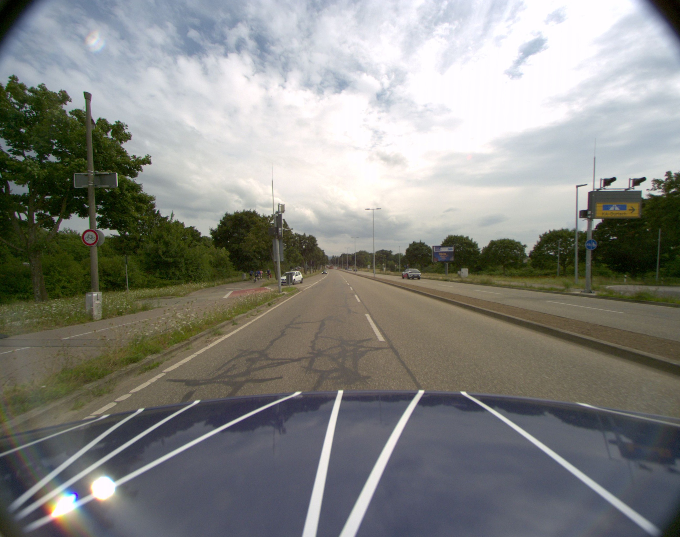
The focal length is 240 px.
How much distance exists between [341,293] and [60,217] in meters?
16.4

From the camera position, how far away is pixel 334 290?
1805 centimetres

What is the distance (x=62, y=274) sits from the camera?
15.9 meters

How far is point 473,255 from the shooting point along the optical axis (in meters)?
66.8

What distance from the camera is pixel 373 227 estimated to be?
3530 cm

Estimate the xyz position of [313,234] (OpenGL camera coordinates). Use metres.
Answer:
(-6.90, 8.92, -58.60)

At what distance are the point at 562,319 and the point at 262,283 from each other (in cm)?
2916

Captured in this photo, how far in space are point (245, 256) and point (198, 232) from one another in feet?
69.6

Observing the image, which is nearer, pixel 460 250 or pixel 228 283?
pixel 228 283

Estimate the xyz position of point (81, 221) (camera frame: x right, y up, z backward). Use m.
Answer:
(-16.15, 3.09, -14.86)

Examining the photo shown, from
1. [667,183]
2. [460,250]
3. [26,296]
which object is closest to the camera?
[26,296]

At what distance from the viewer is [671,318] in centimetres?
815

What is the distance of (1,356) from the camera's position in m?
4.53

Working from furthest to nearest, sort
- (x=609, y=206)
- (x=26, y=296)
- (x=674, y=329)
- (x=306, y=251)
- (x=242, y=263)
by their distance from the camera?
(x=306, y=251)
(x=242, y=263)
(x=26, y=296)
(x=609, y=206)
(x=674, y=329)

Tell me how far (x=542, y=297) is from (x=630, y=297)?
3.32 meters

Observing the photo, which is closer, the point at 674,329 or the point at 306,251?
the point at 674,329

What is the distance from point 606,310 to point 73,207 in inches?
1056

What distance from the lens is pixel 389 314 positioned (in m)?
8.99

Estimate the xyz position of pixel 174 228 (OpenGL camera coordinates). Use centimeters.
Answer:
(-1684, 435, -2418)

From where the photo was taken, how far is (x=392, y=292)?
16778 millimetres

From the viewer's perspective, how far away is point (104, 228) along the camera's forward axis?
16.6m

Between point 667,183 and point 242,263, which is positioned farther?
point 242,263

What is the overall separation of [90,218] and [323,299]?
50.7ft
